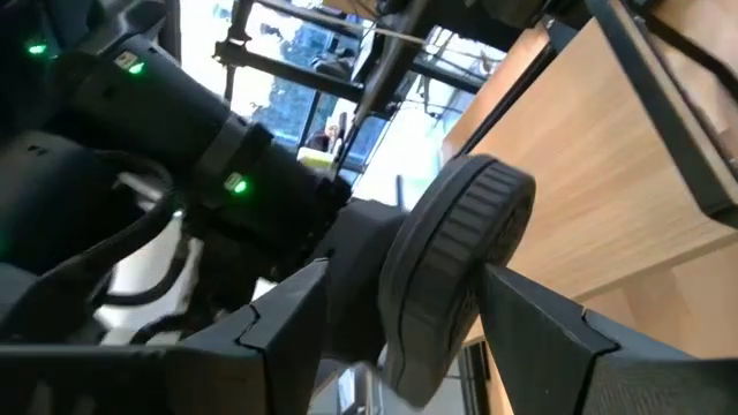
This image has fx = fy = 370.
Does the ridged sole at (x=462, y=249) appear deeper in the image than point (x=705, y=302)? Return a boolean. false
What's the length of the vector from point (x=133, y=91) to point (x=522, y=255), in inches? 12 in
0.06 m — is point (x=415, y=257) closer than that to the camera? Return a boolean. false
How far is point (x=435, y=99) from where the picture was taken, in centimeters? 270 cm
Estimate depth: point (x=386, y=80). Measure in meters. 0.94 m
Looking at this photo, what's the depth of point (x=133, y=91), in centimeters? 15 cm
